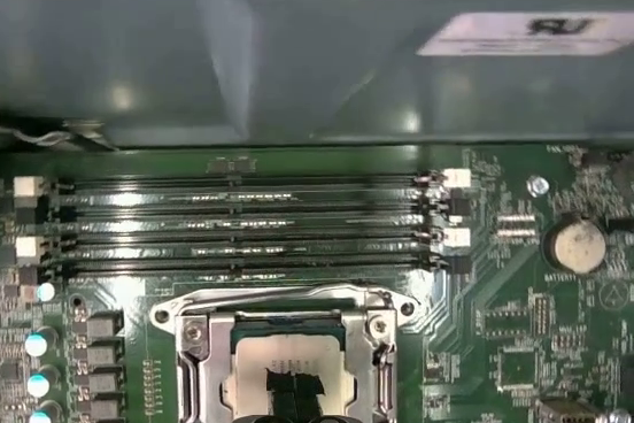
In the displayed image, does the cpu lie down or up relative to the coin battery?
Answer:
Down.
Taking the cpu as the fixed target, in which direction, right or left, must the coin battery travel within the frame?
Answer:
Left.
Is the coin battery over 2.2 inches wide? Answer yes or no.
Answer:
No.
